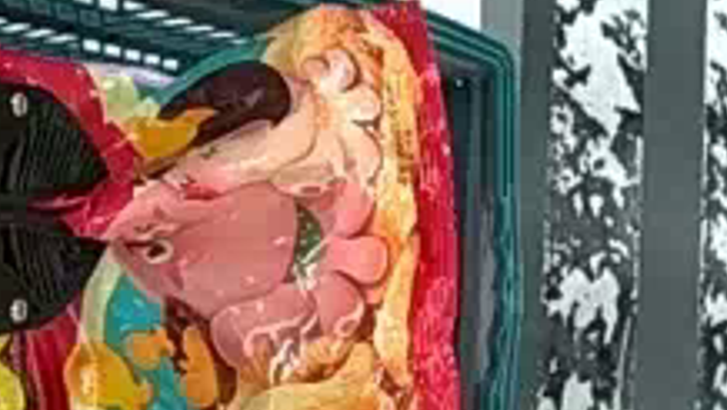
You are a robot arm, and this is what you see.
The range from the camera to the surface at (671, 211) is 211 cm.
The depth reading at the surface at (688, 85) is 220 cm.
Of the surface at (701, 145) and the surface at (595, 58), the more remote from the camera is the surface at (701, 145).
